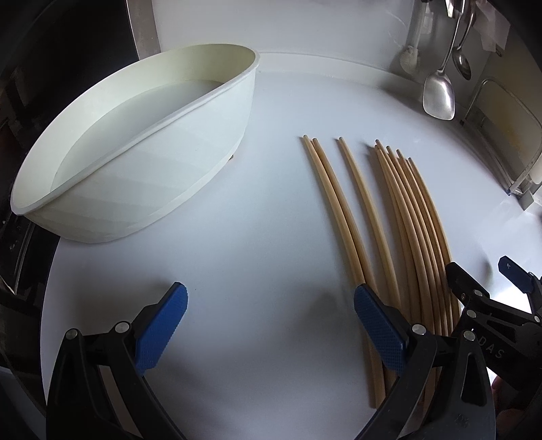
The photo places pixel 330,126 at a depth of 20.9 centimetres.
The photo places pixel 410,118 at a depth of 24.5 centimetres.
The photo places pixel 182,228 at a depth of 14.3 centimetres.
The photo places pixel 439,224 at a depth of 14.2 centimetres.
